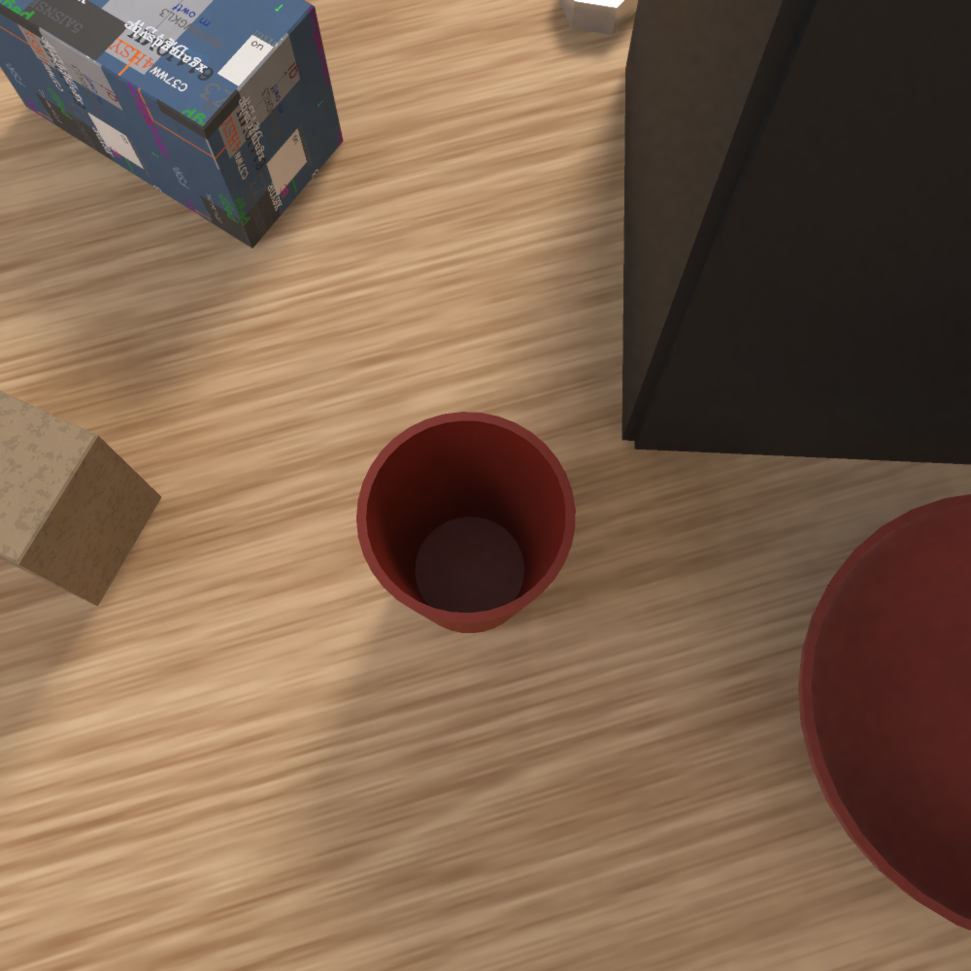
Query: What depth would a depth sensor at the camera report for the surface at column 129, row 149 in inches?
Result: 16.5 inches.
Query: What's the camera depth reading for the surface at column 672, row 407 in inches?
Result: 14.3 inches.
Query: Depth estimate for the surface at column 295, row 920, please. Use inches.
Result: 13.9 inches.
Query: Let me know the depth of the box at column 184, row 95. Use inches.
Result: 14.2 inches.
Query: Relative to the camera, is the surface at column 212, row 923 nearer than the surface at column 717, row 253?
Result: Nope.
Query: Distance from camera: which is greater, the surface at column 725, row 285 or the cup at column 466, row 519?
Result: The cup at column 466, row 519.
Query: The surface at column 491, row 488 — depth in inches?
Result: 14.4 inches.
